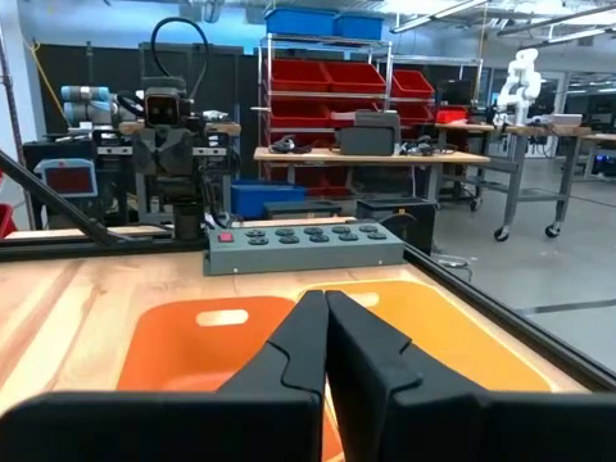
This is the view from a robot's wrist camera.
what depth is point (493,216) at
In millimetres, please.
4183 mm

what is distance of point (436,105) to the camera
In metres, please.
4.080 m

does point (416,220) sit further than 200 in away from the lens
nope

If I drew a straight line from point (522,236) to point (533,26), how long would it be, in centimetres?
284.1 cm

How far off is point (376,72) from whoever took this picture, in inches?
140.4 in

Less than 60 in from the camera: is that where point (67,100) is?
nope

